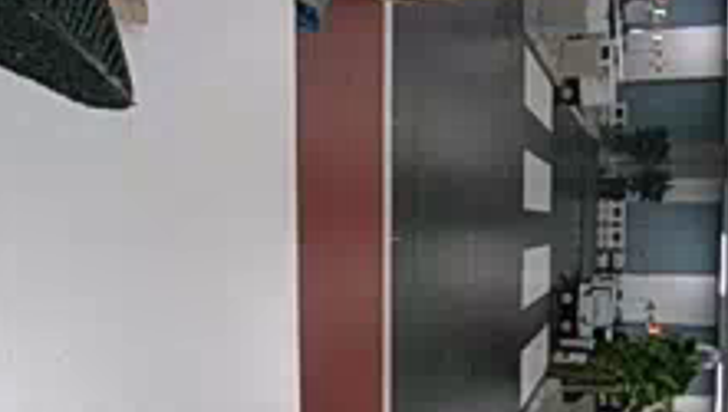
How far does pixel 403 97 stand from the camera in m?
3.38

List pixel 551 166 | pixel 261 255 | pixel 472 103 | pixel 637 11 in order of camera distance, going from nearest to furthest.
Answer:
pixel 261 255, pixel 472 103, pixel 551 166, pixel 637 11

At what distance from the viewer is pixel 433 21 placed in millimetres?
3859

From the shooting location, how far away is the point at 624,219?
10.63 meters

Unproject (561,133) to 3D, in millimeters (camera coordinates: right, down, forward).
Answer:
(2442, -884, 8763)

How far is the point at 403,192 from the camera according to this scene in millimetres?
3356

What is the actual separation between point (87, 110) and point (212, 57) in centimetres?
11.4

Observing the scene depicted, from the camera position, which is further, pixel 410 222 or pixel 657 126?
pixel 657 126

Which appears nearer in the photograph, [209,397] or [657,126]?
[209,397]

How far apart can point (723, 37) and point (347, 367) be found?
921.8 cm

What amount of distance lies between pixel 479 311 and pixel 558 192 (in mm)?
4253

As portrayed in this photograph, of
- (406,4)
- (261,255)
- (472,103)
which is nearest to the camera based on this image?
(261,255)

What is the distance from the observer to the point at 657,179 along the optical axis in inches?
412.48

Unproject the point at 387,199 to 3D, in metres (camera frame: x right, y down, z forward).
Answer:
(0.108, -0.025, 3.174)

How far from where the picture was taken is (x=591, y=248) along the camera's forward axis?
35.663ft

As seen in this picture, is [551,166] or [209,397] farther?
[551,166]

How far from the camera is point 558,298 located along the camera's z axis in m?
8.90

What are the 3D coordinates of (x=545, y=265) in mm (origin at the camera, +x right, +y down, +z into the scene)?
(2026, 663, 7836)

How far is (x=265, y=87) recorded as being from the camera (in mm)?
509

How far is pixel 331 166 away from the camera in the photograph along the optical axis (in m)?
2.68

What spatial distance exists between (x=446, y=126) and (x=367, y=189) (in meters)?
1.24

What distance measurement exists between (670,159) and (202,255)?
36.129ft

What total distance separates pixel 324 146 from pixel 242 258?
2.15m
